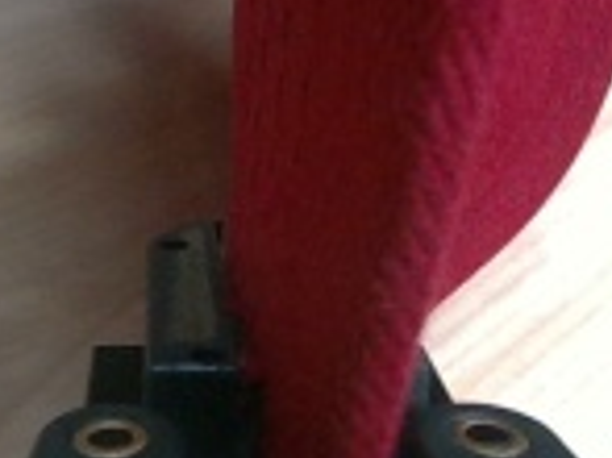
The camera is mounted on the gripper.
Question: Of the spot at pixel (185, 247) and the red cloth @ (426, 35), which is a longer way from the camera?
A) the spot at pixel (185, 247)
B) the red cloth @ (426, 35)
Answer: A) the spot at pixel (185, 247)

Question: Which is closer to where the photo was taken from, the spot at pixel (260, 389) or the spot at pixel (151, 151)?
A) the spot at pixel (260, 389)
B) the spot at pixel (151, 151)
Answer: A) the spot at pixel (260, 389)

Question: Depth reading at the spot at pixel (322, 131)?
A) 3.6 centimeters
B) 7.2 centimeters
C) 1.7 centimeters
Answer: B) 7.2 centimeters

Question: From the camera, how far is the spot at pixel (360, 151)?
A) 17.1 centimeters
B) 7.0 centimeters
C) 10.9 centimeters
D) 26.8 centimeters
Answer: B) 7.0 centimeters

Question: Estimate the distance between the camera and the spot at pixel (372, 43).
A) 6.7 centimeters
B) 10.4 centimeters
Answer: A) 6.7 centimeters

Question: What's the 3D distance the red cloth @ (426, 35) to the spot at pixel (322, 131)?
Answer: 1.2 centimeters

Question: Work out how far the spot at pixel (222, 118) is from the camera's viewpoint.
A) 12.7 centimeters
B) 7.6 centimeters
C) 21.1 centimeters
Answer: C) 21.1 centimeters

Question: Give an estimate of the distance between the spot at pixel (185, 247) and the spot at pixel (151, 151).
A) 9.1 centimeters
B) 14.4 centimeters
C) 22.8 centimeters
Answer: A) 9.1 centimeters

